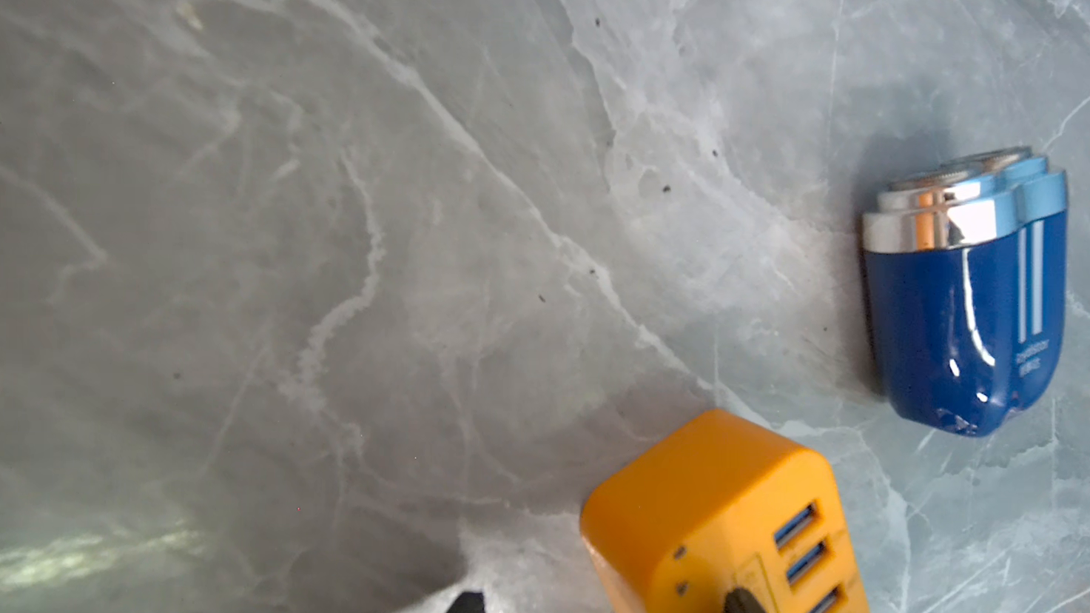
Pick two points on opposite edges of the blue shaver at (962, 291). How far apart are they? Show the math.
Actual span ≈ 5.1 cm
Endpoints: (868, 291), (1064, 291)
Span in the image = 1064 - 868 = 196 px
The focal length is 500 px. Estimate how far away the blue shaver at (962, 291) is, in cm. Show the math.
Distance = focal length * actual span / span in the image = 500 * 5.1 / 196 = 13.0 cm
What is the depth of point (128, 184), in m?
0.076
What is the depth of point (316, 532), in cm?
9.3
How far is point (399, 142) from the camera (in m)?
0.092
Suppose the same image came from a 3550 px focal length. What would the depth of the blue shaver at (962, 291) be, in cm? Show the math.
Distance = focal length * actual span / span in the image = 3550 * 5.1 / 196 = 92.4 cm
